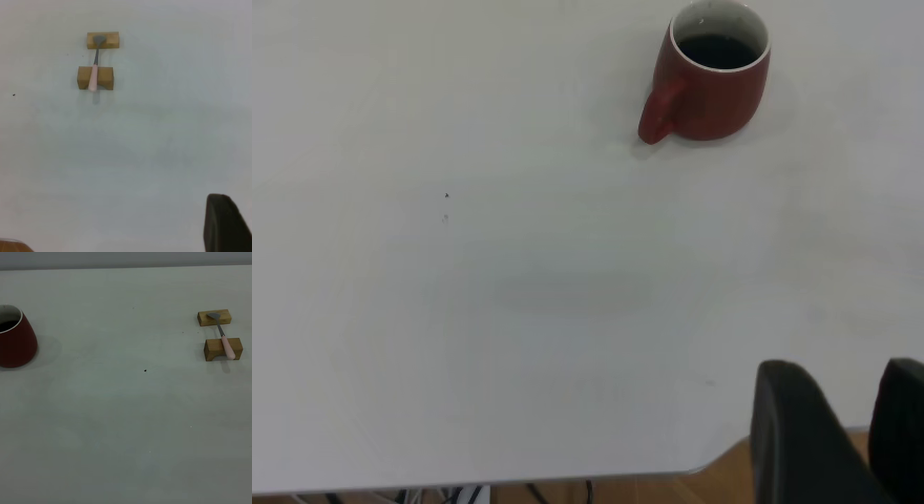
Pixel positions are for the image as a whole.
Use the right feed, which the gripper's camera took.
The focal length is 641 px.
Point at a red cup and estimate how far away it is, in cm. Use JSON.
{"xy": [714, 79], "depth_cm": 49.8}
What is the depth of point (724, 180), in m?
0.554
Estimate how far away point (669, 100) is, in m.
0.514
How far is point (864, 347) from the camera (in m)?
0.490
